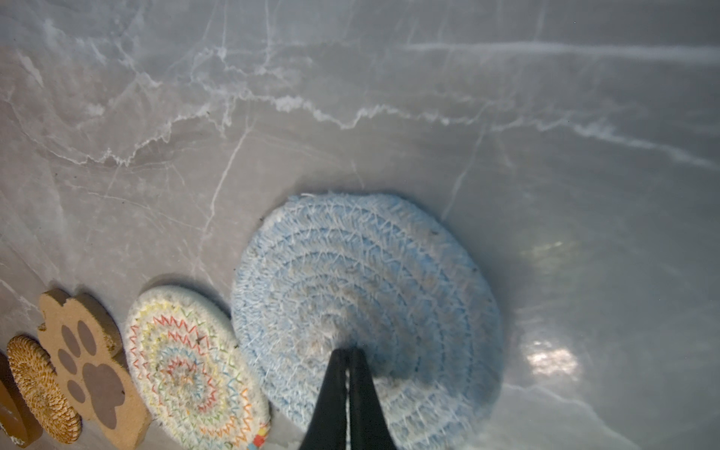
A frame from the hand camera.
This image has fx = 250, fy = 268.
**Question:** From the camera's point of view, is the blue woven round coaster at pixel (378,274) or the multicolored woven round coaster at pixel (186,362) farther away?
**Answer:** multicolored woven round coaster

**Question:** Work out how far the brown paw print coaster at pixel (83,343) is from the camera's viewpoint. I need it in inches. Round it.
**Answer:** 7

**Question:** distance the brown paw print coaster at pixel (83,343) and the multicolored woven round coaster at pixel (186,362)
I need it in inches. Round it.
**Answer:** 4

